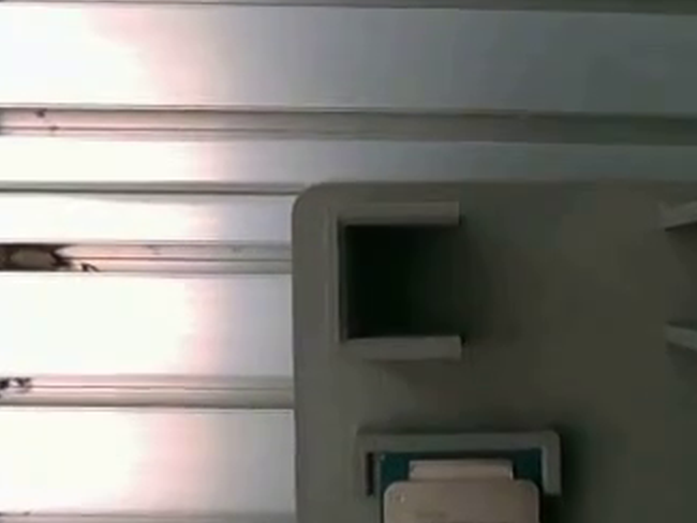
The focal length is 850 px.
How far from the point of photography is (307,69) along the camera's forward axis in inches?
10.10

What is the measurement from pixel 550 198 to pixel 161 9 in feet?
0.422

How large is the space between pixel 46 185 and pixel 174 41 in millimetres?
58

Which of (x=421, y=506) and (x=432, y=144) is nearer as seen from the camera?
(x=421, y=506)

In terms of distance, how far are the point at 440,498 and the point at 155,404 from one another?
0.091 metres

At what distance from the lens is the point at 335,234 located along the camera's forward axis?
20.9 centimetres

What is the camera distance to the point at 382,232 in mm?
247

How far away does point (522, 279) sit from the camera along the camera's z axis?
24.4 cm

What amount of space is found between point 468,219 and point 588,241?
36 millimetres

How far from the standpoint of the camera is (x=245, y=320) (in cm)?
25.9

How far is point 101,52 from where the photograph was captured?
26.3 centimetres

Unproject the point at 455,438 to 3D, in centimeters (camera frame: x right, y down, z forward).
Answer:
(3.0, 4.9, 23.4)

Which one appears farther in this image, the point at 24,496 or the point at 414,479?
the point at 24,496

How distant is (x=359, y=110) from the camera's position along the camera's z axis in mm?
255

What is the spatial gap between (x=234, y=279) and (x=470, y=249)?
0.232 feet

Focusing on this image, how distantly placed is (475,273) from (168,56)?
112mm

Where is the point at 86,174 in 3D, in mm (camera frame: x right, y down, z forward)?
(-77, -26, 264)

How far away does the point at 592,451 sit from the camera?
242 millimetres

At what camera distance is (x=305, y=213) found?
0.251 m

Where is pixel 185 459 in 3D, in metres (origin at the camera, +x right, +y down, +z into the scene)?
(-0.048, 0.059, 0.261)
